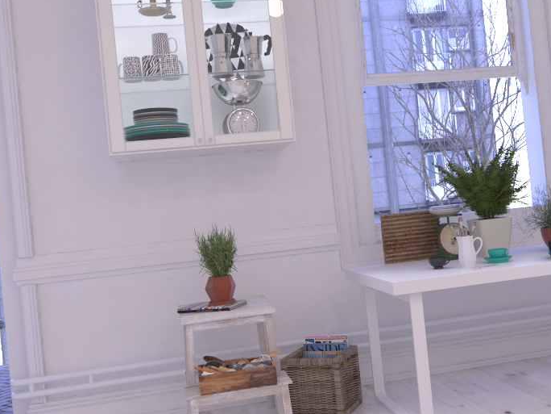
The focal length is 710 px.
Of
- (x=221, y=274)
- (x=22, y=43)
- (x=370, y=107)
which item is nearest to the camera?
(x=221, y=274)

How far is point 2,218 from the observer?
11.4ft

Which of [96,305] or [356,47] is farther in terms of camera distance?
[356,47]

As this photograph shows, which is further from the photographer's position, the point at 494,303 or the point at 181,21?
the point at 494,303

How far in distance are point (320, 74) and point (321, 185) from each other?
0.57m

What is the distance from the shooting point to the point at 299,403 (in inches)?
125

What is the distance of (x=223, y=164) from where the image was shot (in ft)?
11.8

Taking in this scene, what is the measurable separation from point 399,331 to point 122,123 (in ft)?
5.76

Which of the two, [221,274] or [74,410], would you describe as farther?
[74,410]

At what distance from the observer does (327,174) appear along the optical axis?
3.68 metres

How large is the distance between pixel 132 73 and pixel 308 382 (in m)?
1.55

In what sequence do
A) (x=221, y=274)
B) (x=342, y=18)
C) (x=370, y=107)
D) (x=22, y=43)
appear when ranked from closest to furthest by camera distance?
(x=221, y=274)
(x=22, y=43)
(x=342, y=18)
(x=370, y=107)

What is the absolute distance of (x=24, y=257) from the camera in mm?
3437

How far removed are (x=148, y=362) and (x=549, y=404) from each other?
1833 millimetres

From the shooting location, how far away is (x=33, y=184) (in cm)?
347

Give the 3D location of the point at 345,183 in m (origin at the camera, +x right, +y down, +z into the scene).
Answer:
(0.36, -0.12, 3.69)

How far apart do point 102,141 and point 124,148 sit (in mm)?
420

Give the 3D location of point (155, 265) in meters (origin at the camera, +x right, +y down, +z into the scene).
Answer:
(-0.58, 0.28, 3.53)

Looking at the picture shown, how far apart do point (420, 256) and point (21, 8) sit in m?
2.24

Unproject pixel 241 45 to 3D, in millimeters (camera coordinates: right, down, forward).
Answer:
(-153, -727, 3225)

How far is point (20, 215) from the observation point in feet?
11.3

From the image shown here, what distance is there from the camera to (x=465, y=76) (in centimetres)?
395

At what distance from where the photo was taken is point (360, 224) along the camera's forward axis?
3.74 metres
